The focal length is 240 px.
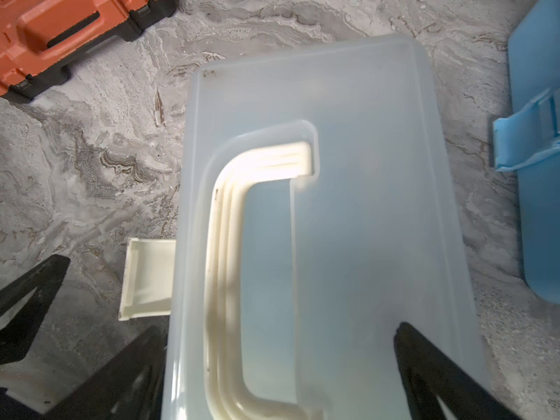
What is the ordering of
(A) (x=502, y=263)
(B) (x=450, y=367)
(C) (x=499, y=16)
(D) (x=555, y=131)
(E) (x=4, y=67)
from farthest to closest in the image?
(E) (x=4, y=67) → (C) (x=499, y=16) → (A) (x=502, y=263) → (D) (x=555, y=131) → (B) (x=450, y=367)

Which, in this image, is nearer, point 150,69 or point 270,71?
point 270,71

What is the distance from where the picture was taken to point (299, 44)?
290 mm

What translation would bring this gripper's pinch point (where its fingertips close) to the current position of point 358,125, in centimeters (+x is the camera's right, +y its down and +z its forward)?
(3.8, -8.9, 2.2)

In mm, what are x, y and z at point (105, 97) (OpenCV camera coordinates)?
(-244, -146, 328)

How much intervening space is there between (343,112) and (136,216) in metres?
0.259

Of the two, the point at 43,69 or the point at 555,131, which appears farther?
the point at 43,69

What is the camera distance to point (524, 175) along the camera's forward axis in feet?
0.671

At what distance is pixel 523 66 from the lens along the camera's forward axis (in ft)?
0.702

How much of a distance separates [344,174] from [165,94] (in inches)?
11.87

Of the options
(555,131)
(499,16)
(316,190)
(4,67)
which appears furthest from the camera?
(4,67)

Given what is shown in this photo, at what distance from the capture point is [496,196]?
0.709ft

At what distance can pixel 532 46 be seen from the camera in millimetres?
206

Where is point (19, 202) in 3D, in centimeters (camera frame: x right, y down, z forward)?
(-33.3, -0.9, 30.3)

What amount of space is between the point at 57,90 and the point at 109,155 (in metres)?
0.149

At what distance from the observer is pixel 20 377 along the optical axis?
0.249 m

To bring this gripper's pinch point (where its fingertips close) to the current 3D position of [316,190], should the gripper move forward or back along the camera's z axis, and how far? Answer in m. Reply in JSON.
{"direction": "forward", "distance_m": 0.020}

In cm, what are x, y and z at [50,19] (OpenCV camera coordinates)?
(-30.0, -23.3, 30.7)

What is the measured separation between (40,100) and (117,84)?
0.395 ft

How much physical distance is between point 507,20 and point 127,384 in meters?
0.422

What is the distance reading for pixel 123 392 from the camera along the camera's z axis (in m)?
0.073

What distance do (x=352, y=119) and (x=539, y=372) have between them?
0.243 meters

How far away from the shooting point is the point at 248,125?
124 mm

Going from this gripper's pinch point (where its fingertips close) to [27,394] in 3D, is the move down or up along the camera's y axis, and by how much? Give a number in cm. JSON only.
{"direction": "down", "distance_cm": 12.6}

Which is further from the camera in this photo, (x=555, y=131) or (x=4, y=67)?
(x=4, y=67)

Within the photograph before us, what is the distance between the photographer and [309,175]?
0.115 m

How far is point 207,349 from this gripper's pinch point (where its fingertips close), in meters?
0.044
